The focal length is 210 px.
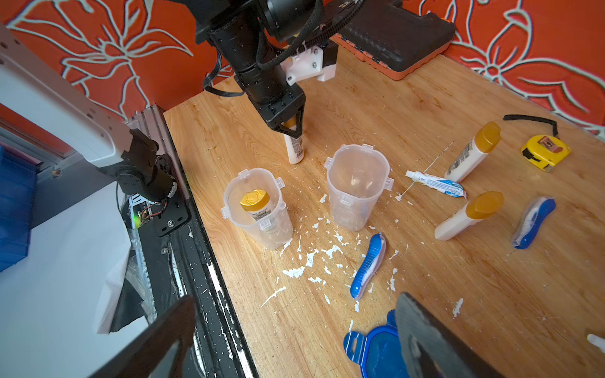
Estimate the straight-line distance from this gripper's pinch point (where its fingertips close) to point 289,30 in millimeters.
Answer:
273

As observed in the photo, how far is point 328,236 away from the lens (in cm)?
38.5

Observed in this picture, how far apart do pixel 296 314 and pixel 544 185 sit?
0.475 m

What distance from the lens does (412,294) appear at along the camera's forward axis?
1.065ft

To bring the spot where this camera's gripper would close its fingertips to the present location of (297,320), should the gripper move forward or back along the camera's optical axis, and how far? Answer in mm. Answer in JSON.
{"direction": "forward", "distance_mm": 236}

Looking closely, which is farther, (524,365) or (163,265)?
(163,265)

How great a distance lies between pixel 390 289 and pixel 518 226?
23.5 centimetres

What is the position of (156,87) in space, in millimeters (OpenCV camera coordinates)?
(-408, -262, 618)

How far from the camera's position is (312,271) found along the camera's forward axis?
14.25 inches

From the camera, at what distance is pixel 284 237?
0.359 metres

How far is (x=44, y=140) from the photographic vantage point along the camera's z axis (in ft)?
1.858

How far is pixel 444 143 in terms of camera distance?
17.17 inches

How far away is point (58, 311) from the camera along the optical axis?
1.292 ft

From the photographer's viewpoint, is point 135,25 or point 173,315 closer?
point 173,315

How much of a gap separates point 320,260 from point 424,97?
43.0 centimetres

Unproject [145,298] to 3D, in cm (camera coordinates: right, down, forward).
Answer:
(-27.0, 19.1, 38.0)

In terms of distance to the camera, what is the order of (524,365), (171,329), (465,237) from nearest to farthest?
(171,329) < (524,365) < (465,237)

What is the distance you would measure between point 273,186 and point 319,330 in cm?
21.6

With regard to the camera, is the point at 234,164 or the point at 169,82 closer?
the point at 234,164

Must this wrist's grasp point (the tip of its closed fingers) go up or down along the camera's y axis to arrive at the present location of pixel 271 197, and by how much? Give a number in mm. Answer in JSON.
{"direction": "up", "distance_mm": 32}

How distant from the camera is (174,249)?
1.373ft

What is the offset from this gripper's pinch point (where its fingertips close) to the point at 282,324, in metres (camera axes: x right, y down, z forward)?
(-0.022, 0.154, 0.237)

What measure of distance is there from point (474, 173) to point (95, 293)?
74.3 cm

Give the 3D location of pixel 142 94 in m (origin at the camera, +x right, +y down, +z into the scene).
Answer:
(-0.443, -0.243, 0.611)

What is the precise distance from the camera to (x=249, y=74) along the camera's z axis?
11.14 inches

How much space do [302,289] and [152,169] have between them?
0.344m

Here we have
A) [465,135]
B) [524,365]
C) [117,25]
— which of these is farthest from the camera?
[117,25]
